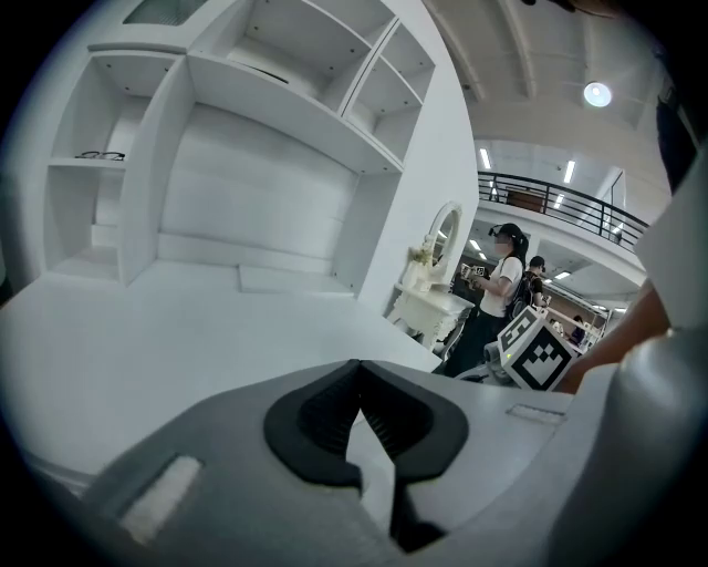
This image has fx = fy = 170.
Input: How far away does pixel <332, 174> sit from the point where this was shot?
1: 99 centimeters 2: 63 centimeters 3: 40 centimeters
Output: 2: 63 centimeters
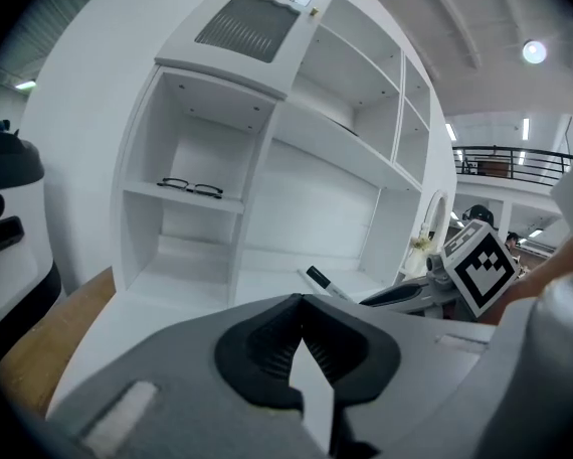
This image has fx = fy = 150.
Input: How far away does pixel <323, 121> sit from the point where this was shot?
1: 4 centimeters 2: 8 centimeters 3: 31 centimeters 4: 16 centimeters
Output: 3: 31 centimeters
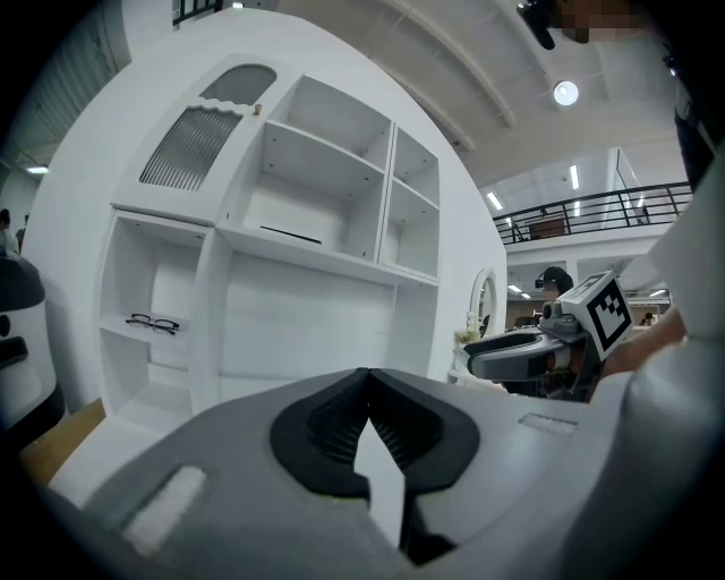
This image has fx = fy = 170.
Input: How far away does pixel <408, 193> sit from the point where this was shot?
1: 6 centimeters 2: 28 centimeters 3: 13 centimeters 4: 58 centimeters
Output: 4: 58 centimeters
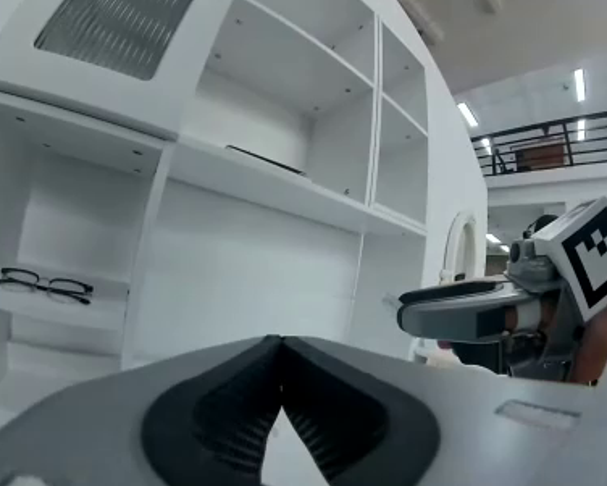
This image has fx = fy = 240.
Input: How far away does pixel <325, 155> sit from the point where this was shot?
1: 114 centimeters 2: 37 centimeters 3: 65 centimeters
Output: 3: 65 centimeters
